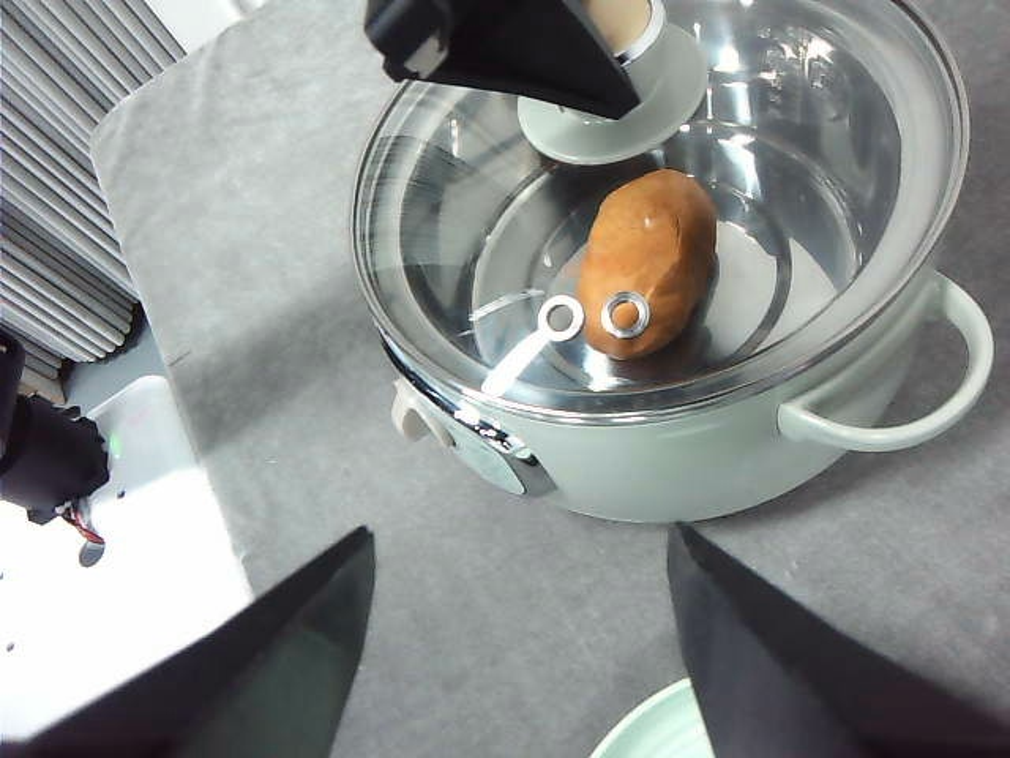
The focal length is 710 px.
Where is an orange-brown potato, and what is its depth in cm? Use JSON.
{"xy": [654, 229], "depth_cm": 30.8}
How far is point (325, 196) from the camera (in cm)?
53.5
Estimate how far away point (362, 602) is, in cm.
11.5
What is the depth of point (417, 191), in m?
0.34
